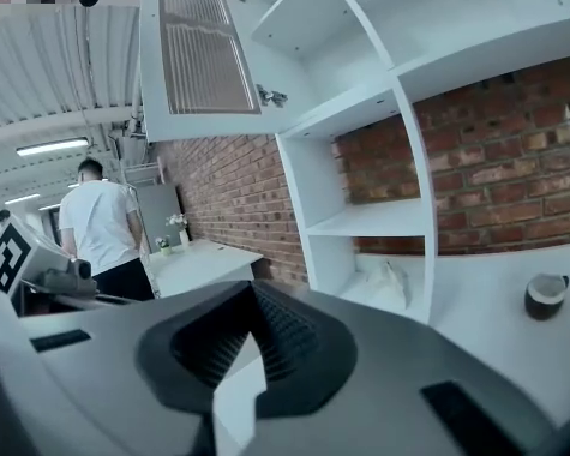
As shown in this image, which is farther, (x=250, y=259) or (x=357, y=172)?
(x=250, y=259)

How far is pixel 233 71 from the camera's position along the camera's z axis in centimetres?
31.0

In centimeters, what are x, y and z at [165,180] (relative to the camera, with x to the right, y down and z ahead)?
(-187.1, -69.2, 235.7)

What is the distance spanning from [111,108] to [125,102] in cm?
24.8

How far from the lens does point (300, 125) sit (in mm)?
363

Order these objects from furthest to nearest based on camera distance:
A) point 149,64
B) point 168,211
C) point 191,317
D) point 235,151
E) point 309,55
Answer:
point 168,211 > point 235,151 > point 309,55 > point 149,64 > point 191,317

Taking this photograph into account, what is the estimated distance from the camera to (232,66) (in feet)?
1.01

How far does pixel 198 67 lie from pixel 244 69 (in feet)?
0.41

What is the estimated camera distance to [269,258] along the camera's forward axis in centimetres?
115.0

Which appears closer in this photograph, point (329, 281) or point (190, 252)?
point (329, 281)

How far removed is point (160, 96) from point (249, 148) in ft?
2.53

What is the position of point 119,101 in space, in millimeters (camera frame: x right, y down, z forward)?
(-2368, -1755, 1505)

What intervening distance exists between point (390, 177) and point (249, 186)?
0.77 m

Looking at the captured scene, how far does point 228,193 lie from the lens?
1.25 metres

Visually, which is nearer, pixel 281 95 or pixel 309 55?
pixel 281 95

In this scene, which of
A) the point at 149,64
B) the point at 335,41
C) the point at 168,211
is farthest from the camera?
the point at 168,211

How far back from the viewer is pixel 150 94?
8.06 inches

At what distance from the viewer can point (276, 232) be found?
1.02 m

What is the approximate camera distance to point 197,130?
27.1 cm

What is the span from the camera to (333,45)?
40.2cm

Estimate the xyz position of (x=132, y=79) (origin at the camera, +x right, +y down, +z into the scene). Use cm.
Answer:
(-186.8, -179.7, 125.6)

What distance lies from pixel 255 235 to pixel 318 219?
2.447 feet

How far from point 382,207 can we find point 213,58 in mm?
582
